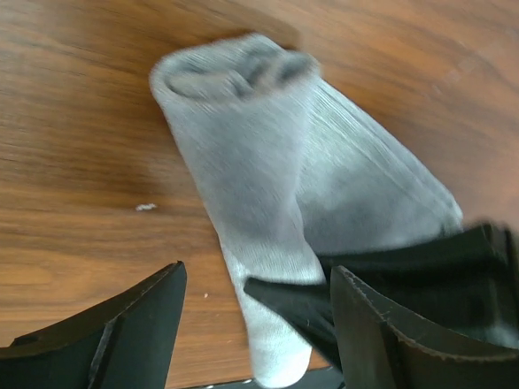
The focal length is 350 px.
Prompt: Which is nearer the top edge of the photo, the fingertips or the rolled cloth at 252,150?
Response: the rolled cloth at 252,150

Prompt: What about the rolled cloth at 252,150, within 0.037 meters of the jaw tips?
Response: no

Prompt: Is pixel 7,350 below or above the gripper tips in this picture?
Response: below

